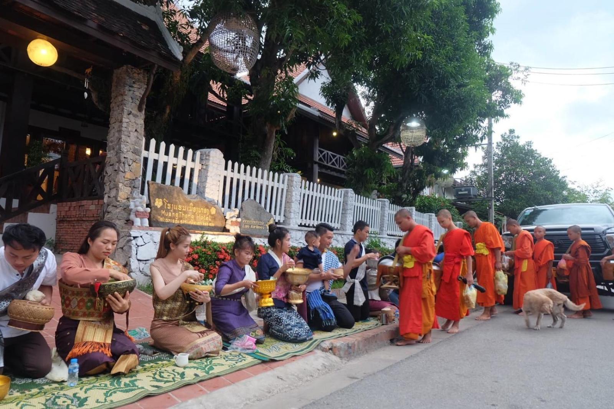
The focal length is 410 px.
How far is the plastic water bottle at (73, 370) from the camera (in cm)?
293.6
